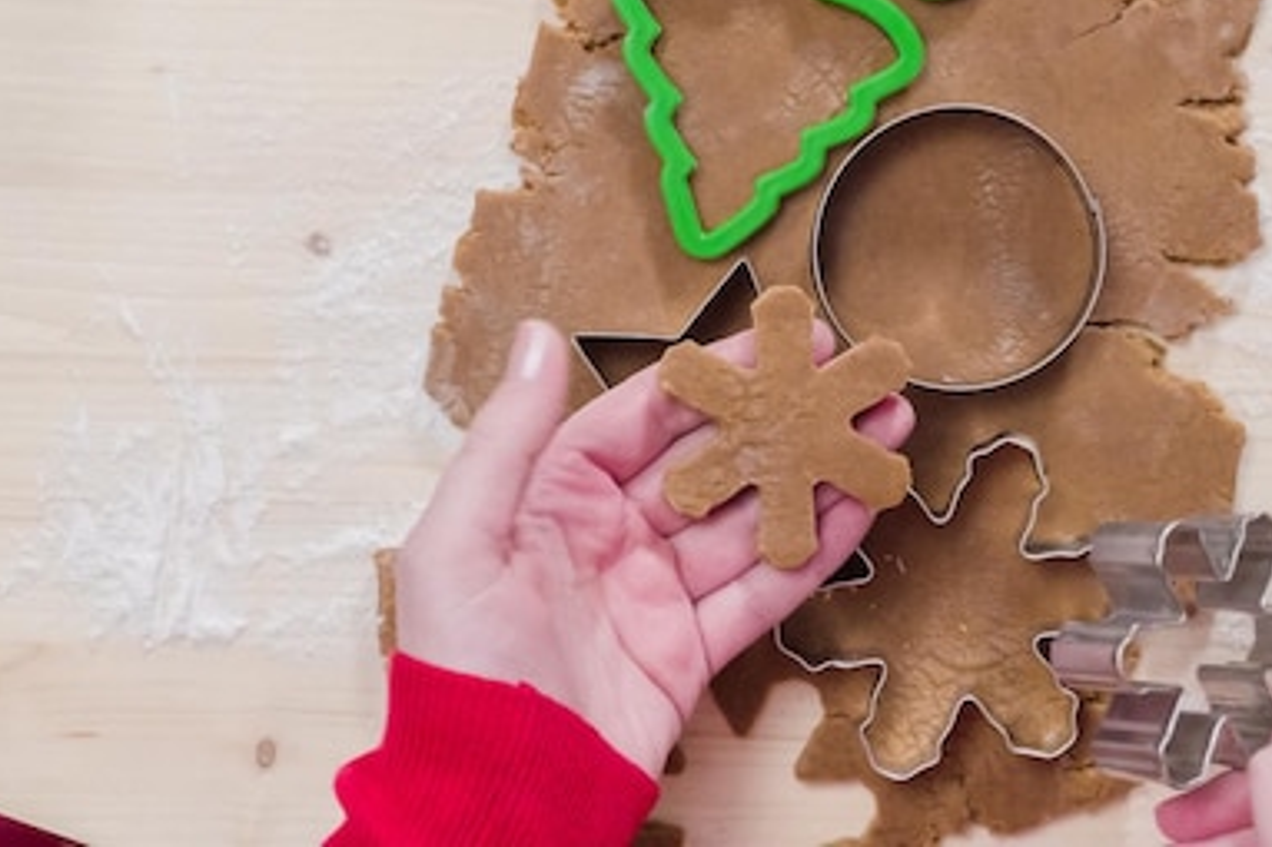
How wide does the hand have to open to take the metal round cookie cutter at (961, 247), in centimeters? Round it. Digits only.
8
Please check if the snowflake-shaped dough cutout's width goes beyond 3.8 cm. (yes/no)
yes
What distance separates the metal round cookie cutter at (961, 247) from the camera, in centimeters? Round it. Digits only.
79
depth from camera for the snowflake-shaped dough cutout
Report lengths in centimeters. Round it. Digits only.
76
